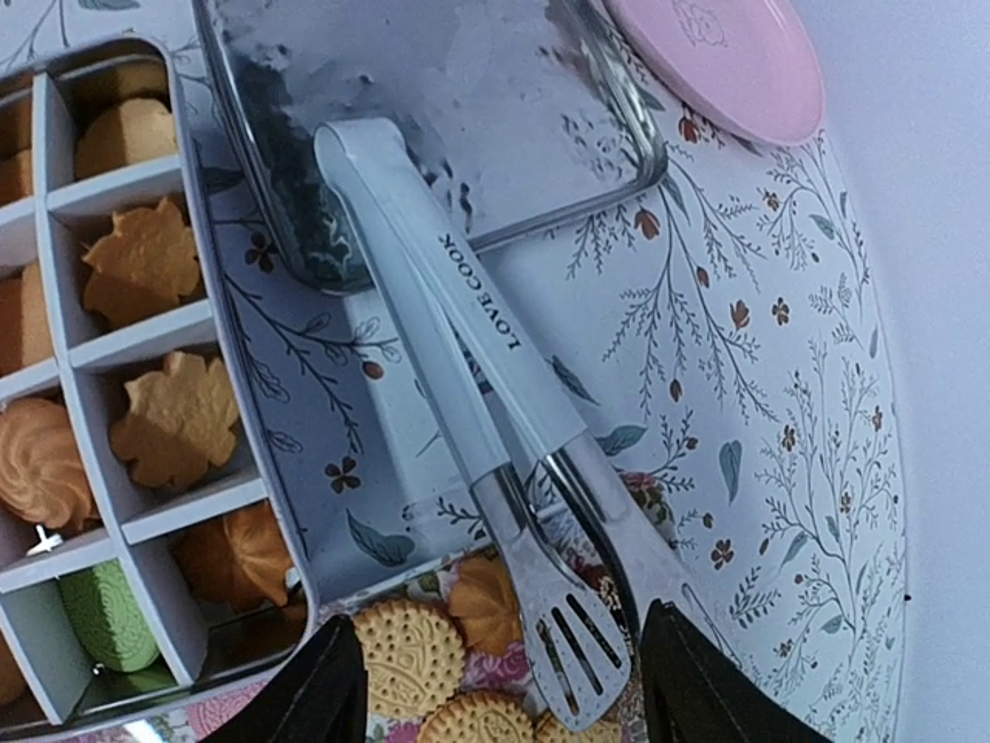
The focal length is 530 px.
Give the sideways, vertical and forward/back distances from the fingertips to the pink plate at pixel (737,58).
Right: 158 millimeters, up: 152 millimeters, forward: 277 millimeters.
